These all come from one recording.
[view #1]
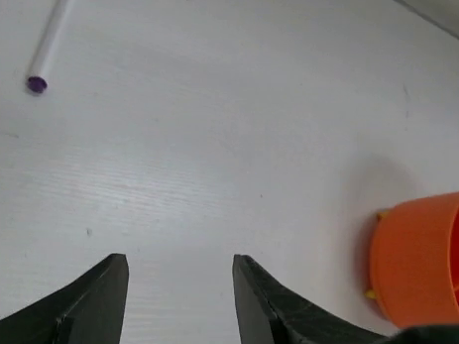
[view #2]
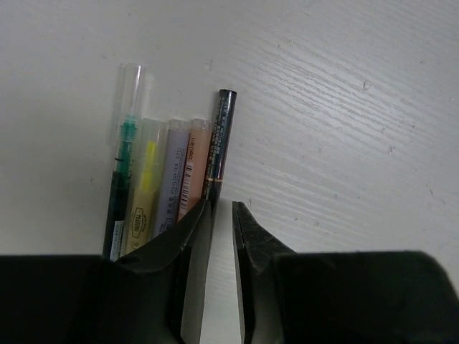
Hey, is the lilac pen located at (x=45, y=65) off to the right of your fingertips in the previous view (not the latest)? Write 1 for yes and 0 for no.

0

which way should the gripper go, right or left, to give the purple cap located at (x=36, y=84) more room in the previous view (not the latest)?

Right.

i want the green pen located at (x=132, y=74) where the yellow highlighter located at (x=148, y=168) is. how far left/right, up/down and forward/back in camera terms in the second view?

Right 0.7 centimeters / down 5.0 centimeters / forward 0.5 centimeters.

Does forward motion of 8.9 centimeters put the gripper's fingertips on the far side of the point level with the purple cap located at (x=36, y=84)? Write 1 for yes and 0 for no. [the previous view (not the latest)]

0

